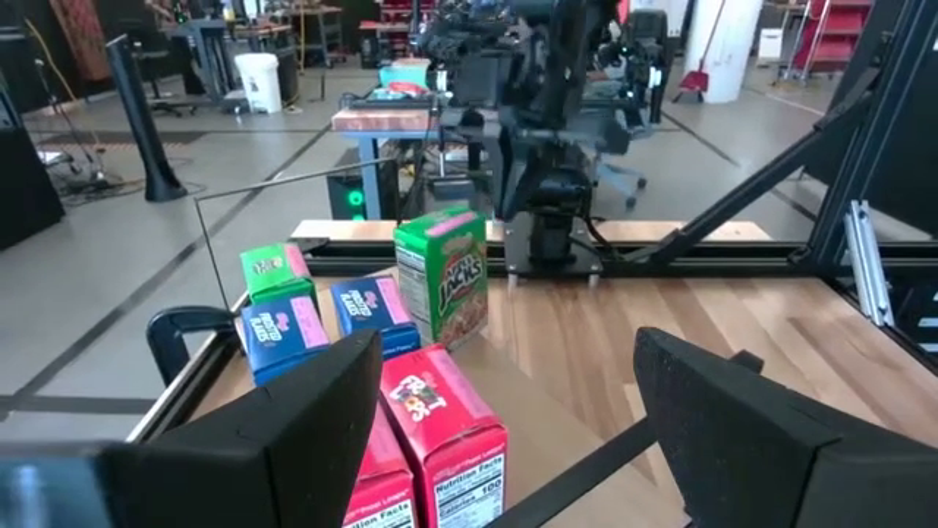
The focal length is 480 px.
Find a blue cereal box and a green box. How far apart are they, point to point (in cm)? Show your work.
Blue cereal box: pixel (367, 298), depth ≈ 29.5 cm
Green box: pixel (279, 279), depth ≈ 31.7 cm
Offset in the image plane ≈ 6.5 cm
Depth offset = 31.7 - 29.5 = 2.2 cm
Straight-line distance = sqrt(offset in the image plane^2 + depth offset^2) = sqrt(6.5^2 + 2.2^2) = 6.9 cm
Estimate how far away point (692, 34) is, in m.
5.133
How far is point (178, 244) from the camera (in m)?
2.817
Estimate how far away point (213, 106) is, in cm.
556.8
